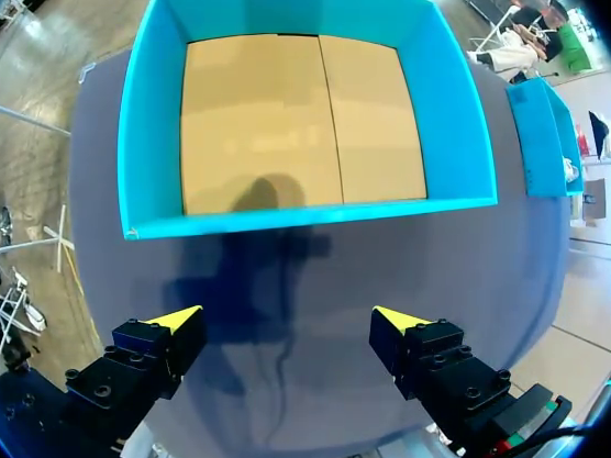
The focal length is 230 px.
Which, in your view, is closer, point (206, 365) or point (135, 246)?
point (135, 246)

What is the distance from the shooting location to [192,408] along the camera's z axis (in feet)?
1.00

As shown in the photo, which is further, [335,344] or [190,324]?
[335,344]

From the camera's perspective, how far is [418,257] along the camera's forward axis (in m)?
0.34

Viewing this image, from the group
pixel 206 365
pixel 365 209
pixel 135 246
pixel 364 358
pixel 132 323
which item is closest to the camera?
pixel 132 323

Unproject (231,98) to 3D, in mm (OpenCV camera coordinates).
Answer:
(-99, -178, 269)

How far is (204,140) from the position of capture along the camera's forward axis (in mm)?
269

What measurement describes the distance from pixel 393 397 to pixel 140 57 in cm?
66.7

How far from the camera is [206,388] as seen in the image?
1.001ft

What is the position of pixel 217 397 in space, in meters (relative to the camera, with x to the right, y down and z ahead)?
(-0.149, 0.300, 0.310)

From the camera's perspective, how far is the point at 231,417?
31.8 cm

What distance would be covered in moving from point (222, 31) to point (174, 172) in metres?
0.23

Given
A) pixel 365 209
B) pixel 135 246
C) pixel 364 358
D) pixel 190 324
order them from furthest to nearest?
1. pixel 364 358
2. pixel 135 246
3. pixel 365 209
4. pixel 190 324

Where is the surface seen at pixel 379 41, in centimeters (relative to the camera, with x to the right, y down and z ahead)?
(13.5, -31.9, 28.7)

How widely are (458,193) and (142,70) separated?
0.39 meters

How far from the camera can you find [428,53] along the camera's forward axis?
0.24 metres

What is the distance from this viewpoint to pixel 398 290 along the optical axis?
1.118 ft

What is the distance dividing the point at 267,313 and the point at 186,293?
11.9 centimetres

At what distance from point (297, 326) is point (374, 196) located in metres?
0.22

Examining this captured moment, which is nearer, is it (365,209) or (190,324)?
(190,324)

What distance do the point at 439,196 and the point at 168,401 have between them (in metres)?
0.59

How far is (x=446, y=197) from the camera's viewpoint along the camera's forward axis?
0.29 m

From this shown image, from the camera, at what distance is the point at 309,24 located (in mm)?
250
